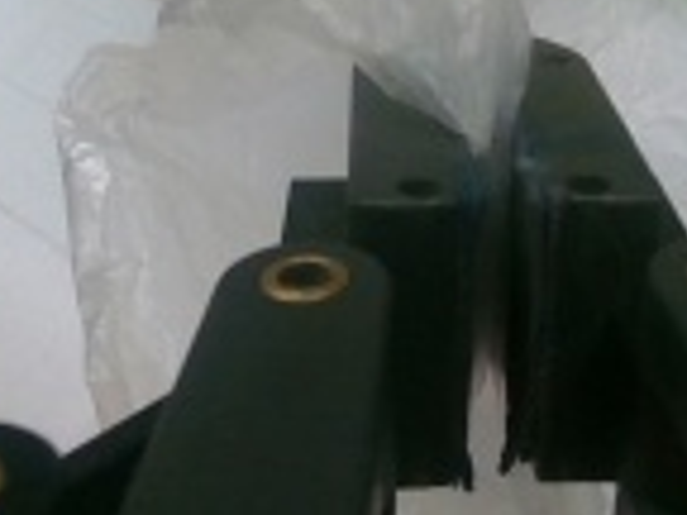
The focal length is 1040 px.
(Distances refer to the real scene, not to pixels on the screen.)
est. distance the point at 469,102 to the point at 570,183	2 centimeters
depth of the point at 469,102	10 centimeters
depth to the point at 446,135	10 centimeters
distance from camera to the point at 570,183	9 centimeters
